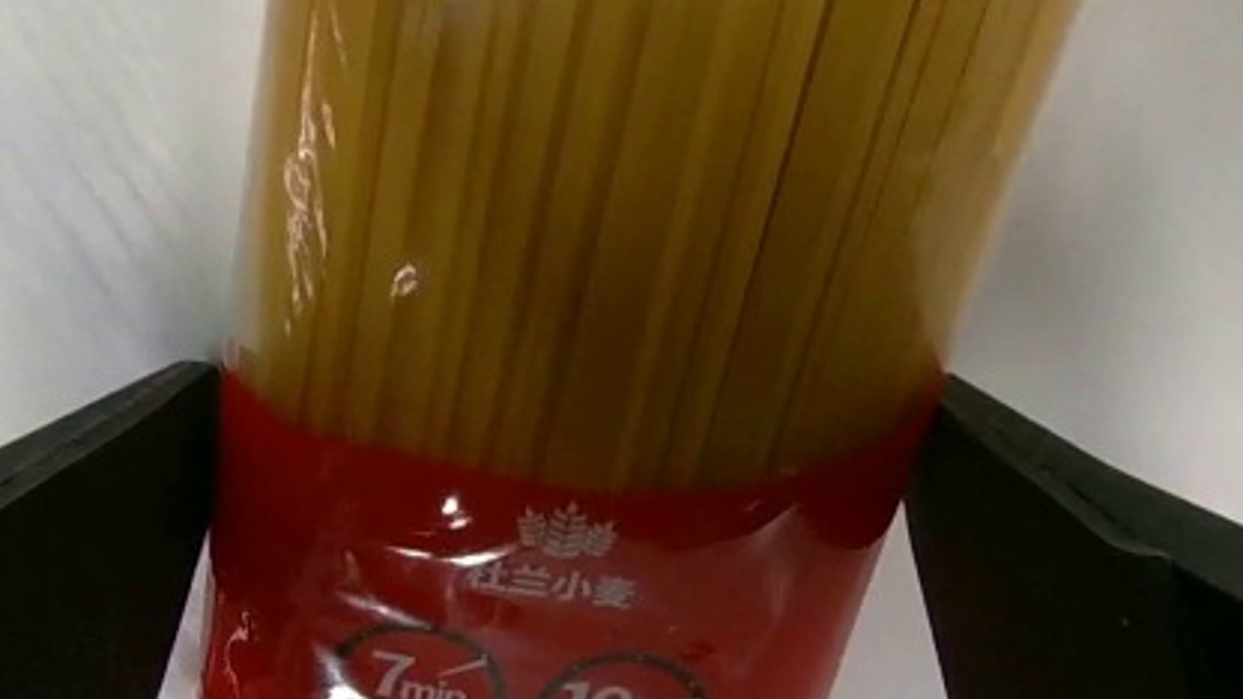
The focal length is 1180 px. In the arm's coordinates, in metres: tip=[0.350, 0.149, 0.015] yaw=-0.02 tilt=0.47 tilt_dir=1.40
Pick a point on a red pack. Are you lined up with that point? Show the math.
Red pack: pixel (485, 679)
Where the gripper would land: (554, 389)
Gap right in the image ≈ -0.009 m
Gap up in the image ≈ -0.024 m
Image right, in the arm's axes = (cos(yaw), sin(yaw)) = (cos(-0.02), sin(-0.02)) = (1.000, -0.020)
Image up, in the arm's axes = (-sin(yaw), cos(yaw)) = (0.020, 1.000)
Move = gap right * image right + gap up * image up = -0.009 * (1.000, -0.020) + (-0.024) * (0.020, 1.000) = (-0.009, -0.024) m
New position = tip + move = (0.350, 0.149) + (-0.009, -0.024) = (0.341, 0.125) m
Distance to move = sqrt((-0.009)^2 + (-0.024)^2) = 0.026 m
Lined up (within 0.02 m)? 0.026 >= 0.02, so no
